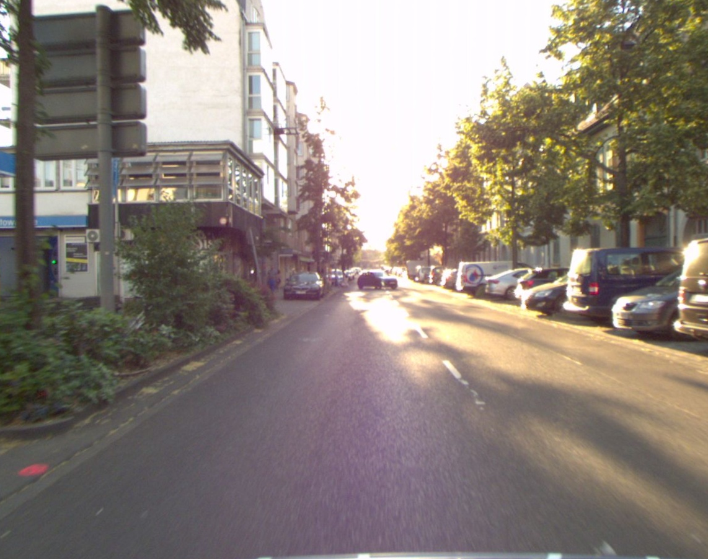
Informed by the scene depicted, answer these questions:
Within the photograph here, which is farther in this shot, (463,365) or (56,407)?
(463,365)

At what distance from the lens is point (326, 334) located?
14.4 meters

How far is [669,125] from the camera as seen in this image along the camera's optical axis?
15818 millimetres

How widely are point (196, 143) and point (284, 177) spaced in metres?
17.7

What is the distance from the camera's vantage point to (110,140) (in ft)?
27.3

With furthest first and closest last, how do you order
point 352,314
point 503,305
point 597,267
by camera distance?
point 503,305 → point 352,314 → point 597,267

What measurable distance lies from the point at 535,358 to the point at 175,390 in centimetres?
611

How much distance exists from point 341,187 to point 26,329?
108ft

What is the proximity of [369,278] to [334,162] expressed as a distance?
9.32m

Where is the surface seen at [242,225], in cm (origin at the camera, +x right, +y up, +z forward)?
(-553, 271, 2815)

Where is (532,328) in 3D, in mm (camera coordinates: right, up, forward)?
(4791, -1302, 14971)

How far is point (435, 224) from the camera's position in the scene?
2241 inches

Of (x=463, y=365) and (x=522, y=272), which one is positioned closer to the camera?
(x=463, y=365)

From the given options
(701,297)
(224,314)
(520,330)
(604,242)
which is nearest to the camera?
(701,297)

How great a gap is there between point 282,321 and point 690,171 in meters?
12.0

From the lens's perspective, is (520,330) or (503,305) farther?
(503,305)

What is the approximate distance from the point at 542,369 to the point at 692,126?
1036 cm

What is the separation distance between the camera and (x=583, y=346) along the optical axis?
11.5 metres

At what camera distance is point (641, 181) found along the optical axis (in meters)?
18.2

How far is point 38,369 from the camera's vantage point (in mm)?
5598

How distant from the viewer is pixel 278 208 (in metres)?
41.8

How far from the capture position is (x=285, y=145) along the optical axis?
144 ft

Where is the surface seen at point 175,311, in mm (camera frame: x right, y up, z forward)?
(-3059, -553, 9755)
